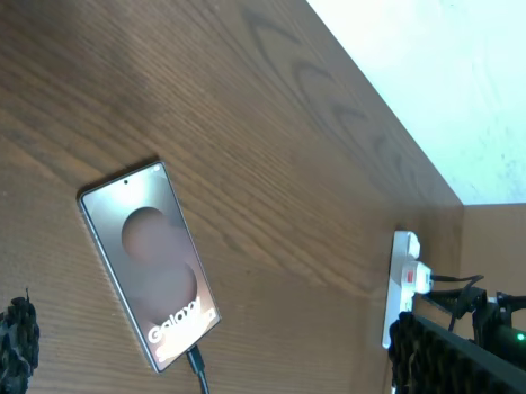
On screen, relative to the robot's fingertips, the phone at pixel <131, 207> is higher.
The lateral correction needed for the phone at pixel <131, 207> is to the left.
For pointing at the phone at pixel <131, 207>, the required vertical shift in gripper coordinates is down.
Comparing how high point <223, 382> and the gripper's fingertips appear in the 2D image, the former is lower.
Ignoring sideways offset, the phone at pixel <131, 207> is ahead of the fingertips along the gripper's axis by 7 inches.
